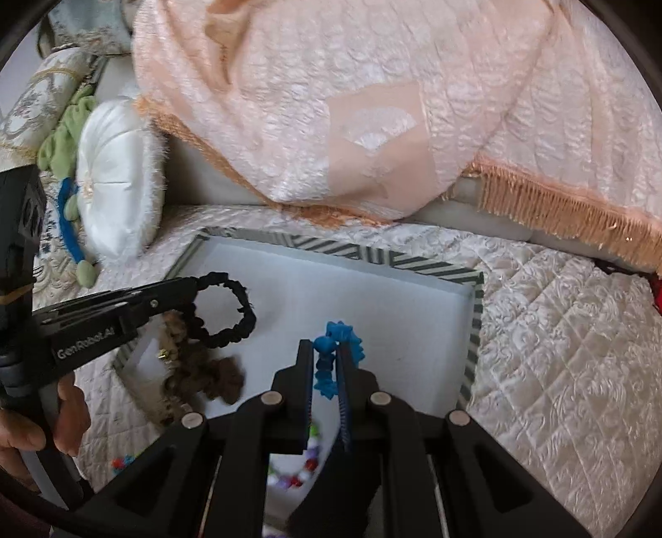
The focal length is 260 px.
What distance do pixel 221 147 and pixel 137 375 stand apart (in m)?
0.29

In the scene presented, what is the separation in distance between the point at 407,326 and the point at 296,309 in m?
0.10

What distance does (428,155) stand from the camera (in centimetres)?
18.4

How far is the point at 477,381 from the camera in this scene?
158 millimetres

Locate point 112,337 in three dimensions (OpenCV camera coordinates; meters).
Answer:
(-0.095, 0.028, 0.078)

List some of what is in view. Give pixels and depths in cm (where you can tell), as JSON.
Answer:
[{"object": "multicoloured bead string", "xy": [299, 474]}, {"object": "blue beaded bracelet", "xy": [342, 334]}, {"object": "white round cushion", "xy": [119, 177], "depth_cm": 29.8}, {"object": "scrunchie", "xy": [232, 286], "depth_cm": 18.2}]

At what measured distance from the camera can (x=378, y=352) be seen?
19.2 cm

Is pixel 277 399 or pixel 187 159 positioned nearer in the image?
pixel 277 399

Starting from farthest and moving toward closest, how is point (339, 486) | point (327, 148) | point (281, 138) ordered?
point (281, 138) > point (327, 148) > point (339, 486)

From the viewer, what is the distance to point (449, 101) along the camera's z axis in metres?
0.15

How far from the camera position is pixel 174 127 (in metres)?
0.32

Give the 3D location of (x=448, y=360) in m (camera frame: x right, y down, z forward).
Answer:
(0.091, 0.069, 0.172)

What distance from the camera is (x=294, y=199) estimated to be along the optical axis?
10.54 inches

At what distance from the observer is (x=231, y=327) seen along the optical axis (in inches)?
9.41

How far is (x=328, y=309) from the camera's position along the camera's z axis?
0.746 ft

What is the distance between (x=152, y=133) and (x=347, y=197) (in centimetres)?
35.7

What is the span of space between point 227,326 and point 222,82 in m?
0.30

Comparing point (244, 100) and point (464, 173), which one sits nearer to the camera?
point (464, 173)
